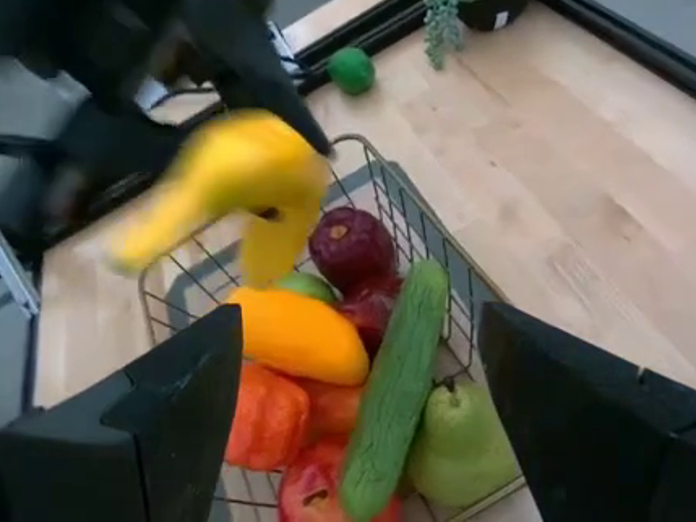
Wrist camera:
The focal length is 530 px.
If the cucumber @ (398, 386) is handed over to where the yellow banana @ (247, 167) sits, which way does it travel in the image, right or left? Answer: Left.
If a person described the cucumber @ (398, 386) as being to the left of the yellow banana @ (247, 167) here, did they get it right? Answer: No.
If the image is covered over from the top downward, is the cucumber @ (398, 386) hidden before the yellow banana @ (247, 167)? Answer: No.
